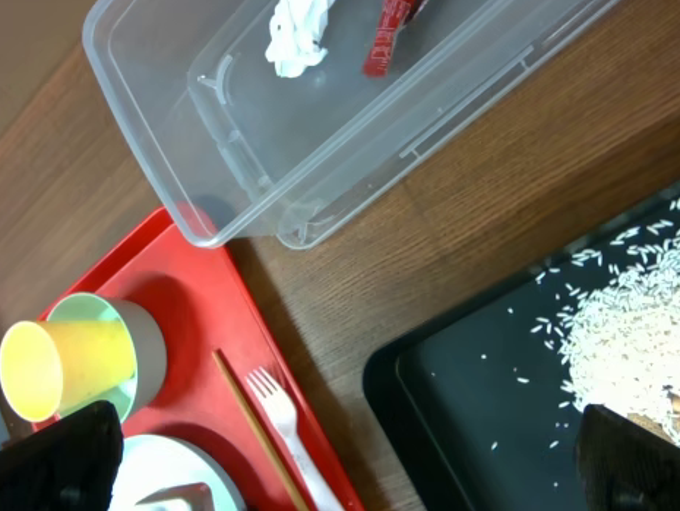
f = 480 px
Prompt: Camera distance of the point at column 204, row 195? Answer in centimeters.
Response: 31.3 centimeters

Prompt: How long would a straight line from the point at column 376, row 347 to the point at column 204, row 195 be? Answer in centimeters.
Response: 15.8 centimeters

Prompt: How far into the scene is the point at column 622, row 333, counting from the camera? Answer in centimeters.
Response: 27.0 centimeters

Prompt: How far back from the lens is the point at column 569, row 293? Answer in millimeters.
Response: 282 millimeters

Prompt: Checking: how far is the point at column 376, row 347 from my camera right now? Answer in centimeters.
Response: 33.8 centimeters

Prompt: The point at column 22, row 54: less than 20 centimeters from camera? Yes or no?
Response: No

